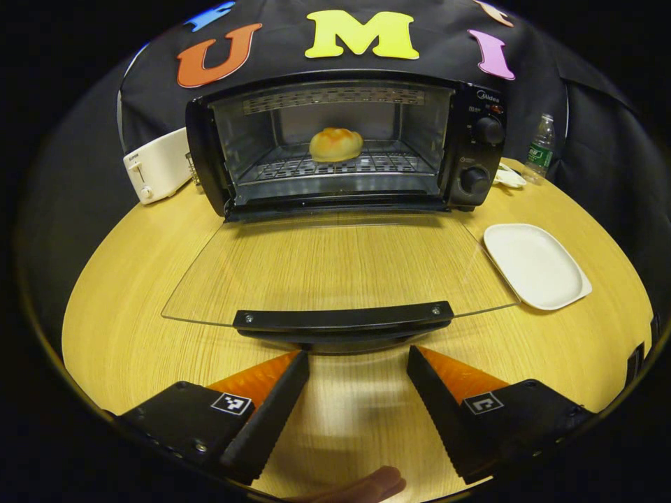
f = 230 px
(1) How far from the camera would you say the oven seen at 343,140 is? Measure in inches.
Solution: The depth is 9.5 inches.
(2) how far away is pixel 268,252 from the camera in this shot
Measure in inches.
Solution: Depth: 9.0 inches.
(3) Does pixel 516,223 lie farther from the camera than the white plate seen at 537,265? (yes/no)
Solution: yes
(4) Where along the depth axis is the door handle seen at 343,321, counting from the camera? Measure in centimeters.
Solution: About 12.2 centimeters from the camera.
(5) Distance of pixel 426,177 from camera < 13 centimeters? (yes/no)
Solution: no
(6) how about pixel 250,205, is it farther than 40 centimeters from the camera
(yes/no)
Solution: no
